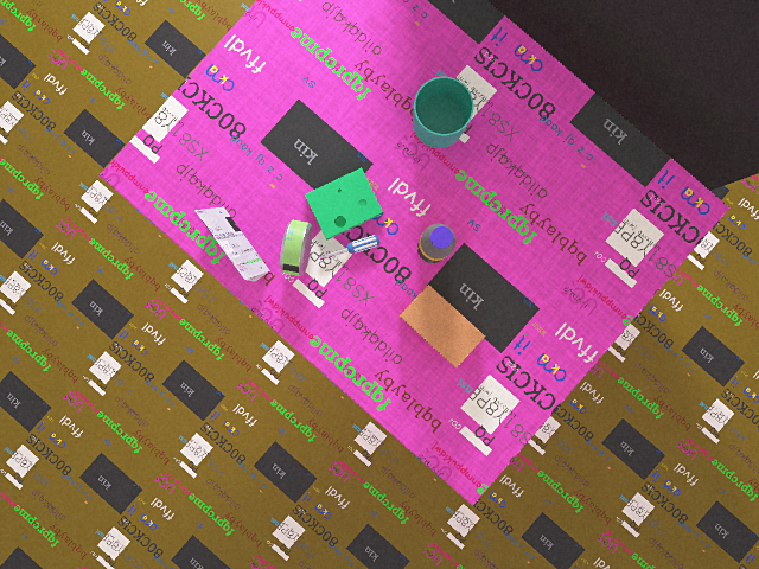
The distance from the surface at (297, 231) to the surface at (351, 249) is 4.1 in.
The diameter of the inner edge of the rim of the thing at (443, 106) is 3.4 in.
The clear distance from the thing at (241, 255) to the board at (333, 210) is 4.1 in.
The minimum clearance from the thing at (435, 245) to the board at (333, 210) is 2.9 in.
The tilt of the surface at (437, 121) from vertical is 90 deg.
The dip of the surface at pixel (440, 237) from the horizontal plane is 1 deg.
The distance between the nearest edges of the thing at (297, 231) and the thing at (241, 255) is 1.3 in.
